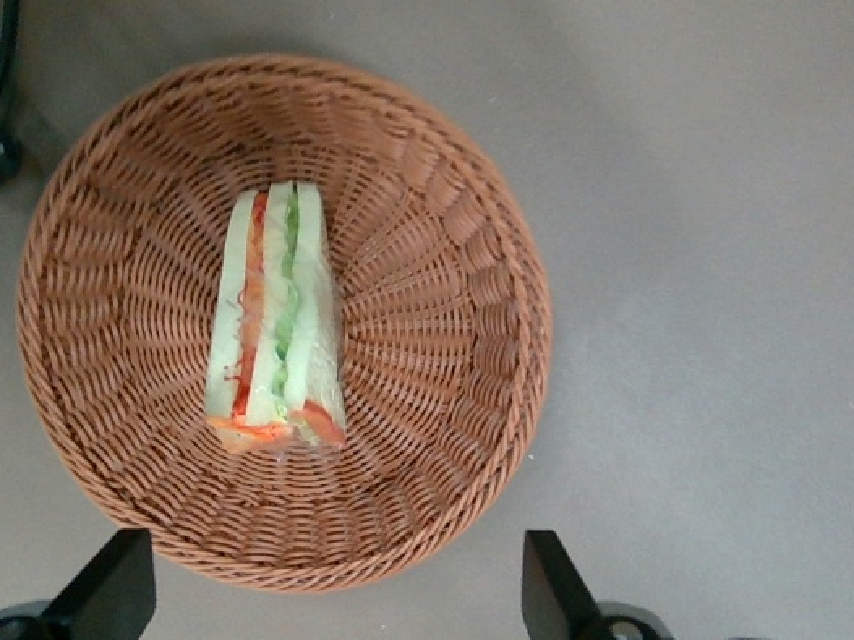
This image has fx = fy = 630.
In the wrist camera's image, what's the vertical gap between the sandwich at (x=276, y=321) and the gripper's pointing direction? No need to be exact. up by 0.04 m
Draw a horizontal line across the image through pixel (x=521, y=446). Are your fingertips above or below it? below
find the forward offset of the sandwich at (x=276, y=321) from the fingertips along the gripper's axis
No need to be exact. 0.13 m
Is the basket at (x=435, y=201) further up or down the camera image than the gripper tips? up
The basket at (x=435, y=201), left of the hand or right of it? right
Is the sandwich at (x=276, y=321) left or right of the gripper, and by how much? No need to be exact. left by 0.04 m
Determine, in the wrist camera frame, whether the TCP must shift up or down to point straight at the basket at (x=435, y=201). up
